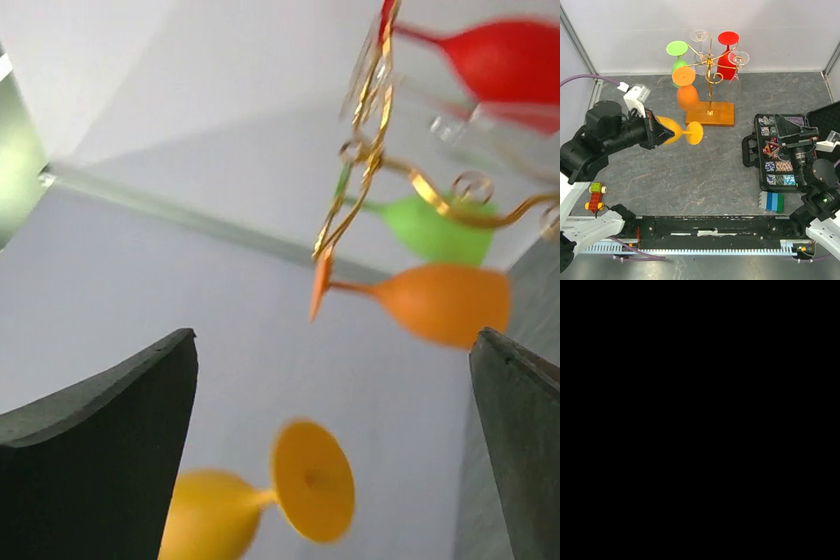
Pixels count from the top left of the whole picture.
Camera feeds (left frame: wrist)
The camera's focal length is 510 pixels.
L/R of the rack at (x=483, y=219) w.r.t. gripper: right
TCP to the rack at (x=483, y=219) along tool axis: 22.2 cm
